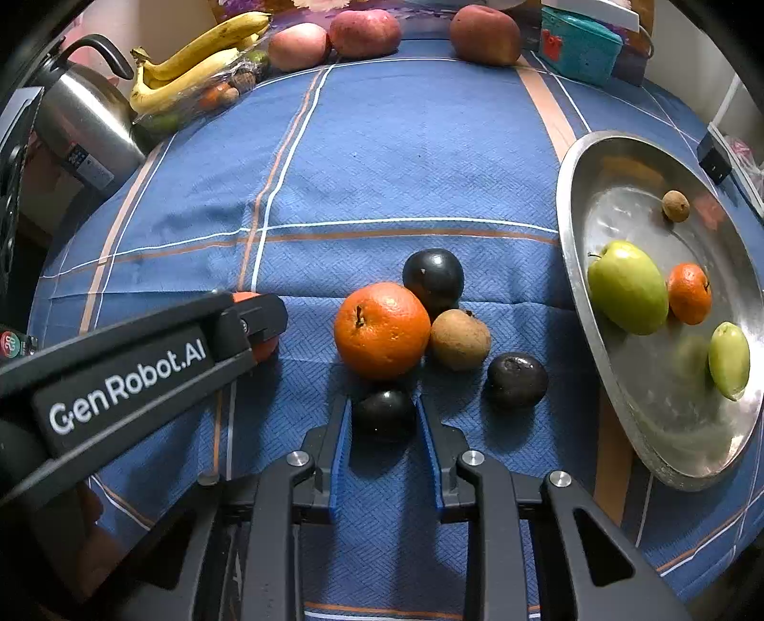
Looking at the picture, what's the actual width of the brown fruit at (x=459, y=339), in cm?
2.6 centimeters

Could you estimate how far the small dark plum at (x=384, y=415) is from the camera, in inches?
4.4 inches

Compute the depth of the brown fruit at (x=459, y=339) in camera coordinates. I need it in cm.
11.2 centimeters

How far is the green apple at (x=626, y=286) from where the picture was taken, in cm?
9.5 centimeters

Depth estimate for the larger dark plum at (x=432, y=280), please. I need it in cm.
12.1 centimeters

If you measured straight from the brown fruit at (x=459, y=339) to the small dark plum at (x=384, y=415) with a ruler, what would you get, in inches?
1.7 inches

